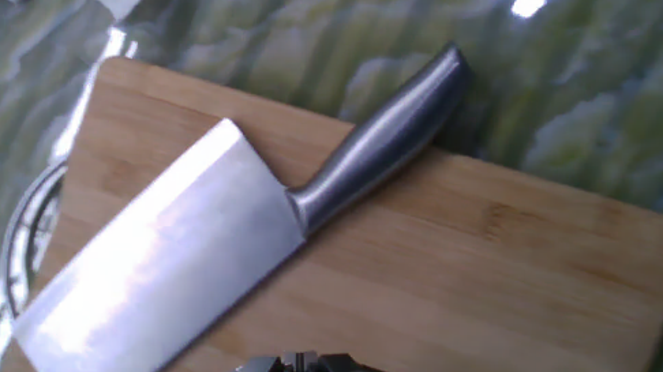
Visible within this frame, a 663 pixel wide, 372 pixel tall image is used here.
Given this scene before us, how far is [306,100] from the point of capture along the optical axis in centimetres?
38.9

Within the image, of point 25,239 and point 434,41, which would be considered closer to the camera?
point 434,41

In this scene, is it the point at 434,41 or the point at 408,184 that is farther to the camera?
the point at 434,41

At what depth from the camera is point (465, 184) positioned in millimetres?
315

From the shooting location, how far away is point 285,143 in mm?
337

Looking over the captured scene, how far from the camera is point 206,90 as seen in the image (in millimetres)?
342

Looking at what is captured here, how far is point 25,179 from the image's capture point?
1.314ft

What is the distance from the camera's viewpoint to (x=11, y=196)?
0.400 meters

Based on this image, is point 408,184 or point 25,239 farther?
point 25,239

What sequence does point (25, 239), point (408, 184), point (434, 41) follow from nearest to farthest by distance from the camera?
point (408, 184) → point (434, 41) → point (25, 239)

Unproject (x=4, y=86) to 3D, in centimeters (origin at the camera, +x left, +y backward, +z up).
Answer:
(21.9, -40.9, 6.7)

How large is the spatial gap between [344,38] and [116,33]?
0.152 m

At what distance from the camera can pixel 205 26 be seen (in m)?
0.404

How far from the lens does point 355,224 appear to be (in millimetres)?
321

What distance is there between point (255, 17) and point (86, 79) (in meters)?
0.120

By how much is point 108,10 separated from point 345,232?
8.94 inches

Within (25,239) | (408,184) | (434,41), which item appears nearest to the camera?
(408,184)

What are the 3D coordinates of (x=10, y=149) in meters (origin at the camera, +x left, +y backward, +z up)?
(0.211, -0.401, 0.024)

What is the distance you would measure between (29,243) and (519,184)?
30.6 cm

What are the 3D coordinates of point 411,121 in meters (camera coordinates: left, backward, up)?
(-0.039, -0.302, 0.031)

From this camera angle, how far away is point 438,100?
303 mm

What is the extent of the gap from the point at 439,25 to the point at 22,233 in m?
0.296

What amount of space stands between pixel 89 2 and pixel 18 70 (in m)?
0.066
